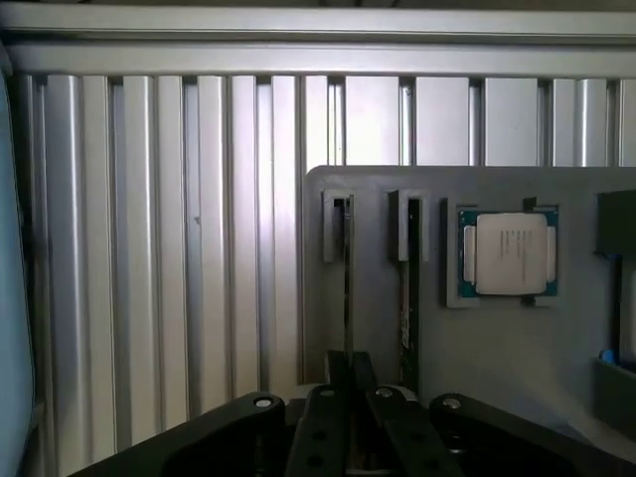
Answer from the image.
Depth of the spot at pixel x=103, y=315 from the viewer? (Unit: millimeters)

213 millimeters

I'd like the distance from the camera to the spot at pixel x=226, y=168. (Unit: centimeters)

21.7 centimeters

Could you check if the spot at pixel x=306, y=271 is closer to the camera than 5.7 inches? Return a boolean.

False

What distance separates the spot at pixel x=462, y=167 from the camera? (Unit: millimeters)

217 millimeters

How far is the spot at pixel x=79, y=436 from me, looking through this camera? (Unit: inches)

8.4 inches

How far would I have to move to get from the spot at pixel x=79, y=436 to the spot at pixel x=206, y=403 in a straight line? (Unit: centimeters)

7.2 centimeters

